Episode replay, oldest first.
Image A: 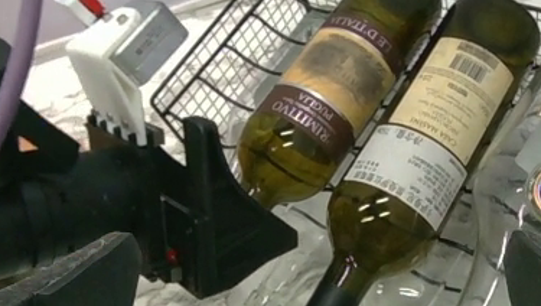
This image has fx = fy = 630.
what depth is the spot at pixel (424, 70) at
0.413m
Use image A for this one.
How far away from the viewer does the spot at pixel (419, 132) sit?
0.386m
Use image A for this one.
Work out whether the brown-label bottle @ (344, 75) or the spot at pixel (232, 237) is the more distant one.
the brown-label bottle @ (344, 75)
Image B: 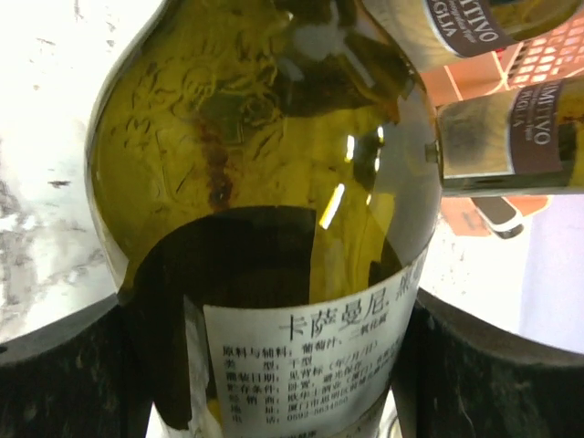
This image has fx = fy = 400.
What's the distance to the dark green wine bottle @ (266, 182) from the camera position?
0.067m
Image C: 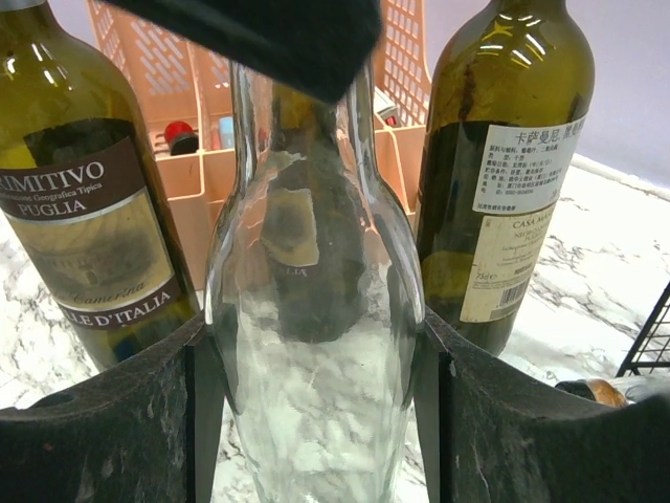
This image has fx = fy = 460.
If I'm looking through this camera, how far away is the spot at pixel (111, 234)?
0.216m
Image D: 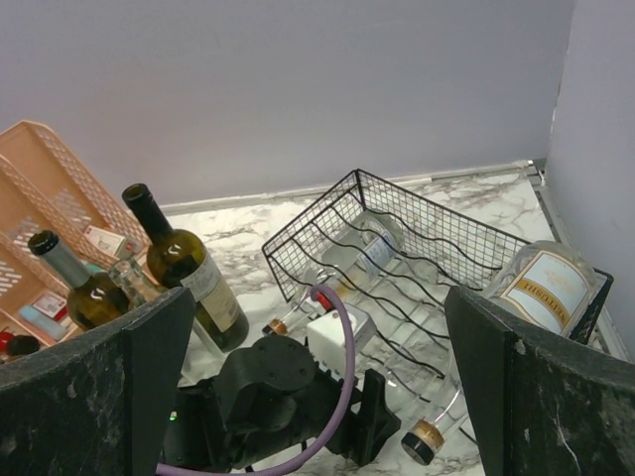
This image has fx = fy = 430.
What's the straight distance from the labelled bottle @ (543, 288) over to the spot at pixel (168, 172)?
0.742m
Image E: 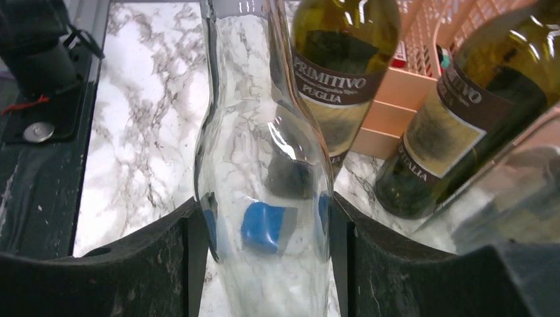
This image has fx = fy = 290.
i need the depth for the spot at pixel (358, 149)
0.364m
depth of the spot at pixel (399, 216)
0.314m
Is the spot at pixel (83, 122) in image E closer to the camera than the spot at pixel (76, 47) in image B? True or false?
false
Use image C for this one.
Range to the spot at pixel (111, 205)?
0.209m
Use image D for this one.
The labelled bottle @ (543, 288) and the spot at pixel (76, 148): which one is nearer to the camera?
the labelled bottle @ (543, 288)
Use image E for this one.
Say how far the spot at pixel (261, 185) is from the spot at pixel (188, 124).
0.288m
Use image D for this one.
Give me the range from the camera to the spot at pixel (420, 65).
0.700m
